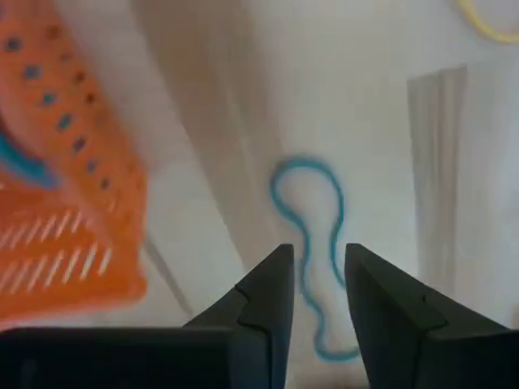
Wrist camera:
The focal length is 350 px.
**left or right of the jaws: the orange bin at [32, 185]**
I'd say left.

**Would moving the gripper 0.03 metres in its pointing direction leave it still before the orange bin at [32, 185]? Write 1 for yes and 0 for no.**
1

